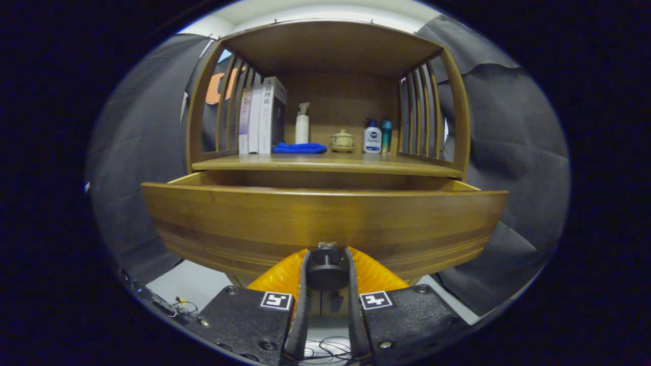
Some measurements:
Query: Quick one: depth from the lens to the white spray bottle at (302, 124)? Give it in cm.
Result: 50.3 cm.
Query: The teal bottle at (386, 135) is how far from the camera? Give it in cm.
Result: 54.0 cm.
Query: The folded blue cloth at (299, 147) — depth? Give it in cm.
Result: 43.5 cm.
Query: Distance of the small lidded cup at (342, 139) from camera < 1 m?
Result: Yes.
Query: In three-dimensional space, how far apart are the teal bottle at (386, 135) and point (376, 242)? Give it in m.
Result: 0.499 m.
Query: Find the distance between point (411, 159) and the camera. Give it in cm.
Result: 41.8 cm.
